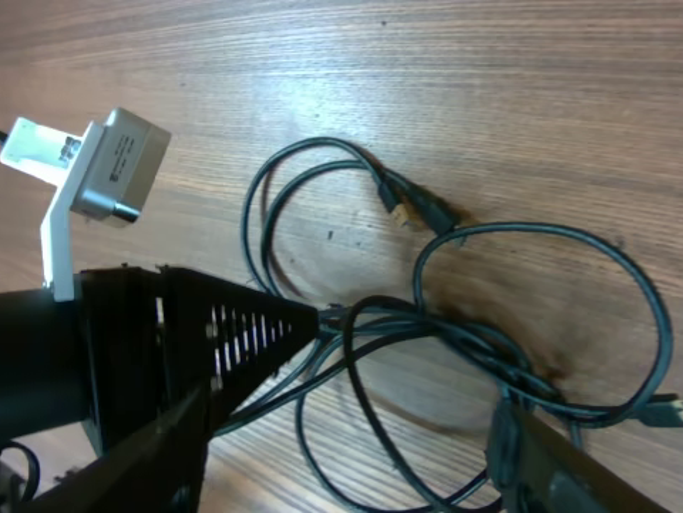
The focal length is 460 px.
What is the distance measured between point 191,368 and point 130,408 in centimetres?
2.5

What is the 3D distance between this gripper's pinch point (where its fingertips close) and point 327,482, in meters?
0.305

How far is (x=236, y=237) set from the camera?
1.270 ft

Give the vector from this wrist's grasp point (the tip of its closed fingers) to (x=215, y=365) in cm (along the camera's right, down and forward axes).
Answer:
(-5.4, 0.9, 9.3)

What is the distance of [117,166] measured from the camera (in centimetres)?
18.2

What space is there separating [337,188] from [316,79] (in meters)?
0.081

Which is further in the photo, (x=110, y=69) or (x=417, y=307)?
(x=110, y=69)

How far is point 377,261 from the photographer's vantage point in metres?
0.326

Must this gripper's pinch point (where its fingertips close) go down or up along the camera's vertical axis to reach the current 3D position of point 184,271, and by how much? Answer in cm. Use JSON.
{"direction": "up", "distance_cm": 2.9}

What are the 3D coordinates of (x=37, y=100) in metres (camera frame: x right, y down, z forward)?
(-0.331, -0.170, 0.509)

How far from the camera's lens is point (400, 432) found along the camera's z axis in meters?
0.330

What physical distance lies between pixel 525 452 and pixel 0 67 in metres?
0.675

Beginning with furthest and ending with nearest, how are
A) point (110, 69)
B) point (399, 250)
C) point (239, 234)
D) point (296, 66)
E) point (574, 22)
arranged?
point (110, 69) → point (239, 234) → point (296, 66) → point (399, 250) → point (574, 22)

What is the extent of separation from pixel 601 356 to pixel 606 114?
0.137m

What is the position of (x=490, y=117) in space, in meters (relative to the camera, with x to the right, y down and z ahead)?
(0.091, -0.085, 0.279)

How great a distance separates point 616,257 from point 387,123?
0.536 feet

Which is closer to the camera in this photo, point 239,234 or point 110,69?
point 239,234

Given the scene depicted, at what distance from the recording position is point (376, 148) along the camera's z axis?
0.318m

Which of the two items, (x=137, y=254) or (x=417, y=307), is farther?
(x=137, y=254)

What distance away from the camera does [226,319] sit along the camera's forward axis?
19.1cm

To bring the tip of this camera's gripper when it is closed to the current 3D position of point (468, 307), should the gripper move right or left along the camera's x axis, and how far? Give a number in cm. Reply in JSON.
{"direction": "right", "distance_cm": 8.0}

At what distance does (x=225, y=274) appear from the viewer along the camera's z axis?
39.8cm

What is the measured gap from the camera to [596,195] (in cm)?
25.4

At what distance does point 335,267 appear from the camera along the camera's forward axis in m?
0.344

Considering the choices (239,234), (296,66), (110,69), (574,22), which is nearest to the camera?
(574,22)

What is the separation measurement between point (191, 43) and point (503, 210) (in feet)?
0.964

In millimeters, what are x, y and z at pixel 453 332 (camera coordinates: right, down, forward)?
(72, 49, 293)
